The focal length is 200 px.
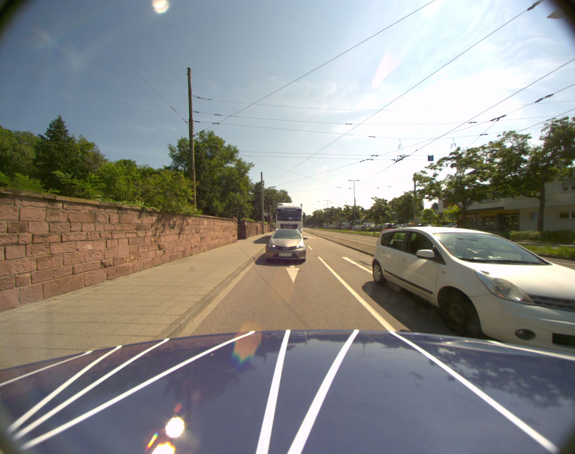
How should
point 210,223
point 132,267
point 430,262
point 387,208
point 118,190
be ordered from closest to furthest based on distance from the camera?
point 430,262 < point 132,267 < point 118,190 < point 210,223 < point 387,208

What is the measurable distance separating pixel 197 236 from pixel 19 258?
6.45 m

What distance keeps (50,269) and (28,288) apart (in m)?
0.42

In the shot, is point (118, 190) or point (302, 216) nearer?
point (118, 190)

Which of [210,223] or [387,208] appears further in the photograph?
[387,208]

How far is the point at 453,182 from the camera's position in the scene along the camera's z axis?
2325 cm

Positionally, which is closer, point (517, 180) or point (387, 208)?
point (517, 180)

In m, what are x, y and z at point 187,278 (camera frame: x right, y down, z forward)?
(-3.00, 1.45, 6.00)

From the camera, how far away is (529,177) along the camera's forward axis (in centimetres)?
1772

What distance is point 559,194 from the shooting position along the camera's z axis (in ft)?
70.5

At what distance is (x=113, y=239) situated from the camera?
17.2 ft

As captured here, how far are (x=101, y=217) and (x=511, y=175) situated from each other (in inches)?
1189

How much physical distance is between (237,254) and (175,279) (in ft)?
16.2

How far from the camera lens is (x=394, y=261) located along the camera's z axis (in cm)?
449

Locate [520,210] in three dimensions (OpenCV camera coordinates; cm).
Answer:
(3081, -244, 2682)

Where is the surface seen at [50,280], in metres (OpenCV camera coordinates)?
(-4.56, 0.98, 3.87)

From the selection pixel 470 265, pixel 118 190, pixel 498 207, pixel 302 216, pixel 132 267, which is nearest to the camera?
pixel 470 265

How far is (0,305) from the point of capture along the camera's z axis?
3190 millimetres

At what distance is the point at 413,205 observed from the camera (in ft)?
159

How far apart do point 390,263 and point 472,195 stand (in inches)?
1184

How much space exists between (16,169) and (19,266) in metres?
31.1

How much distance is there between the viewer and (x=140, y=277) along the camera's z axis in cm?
605

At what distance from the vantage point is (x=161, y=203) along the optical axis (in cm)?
706
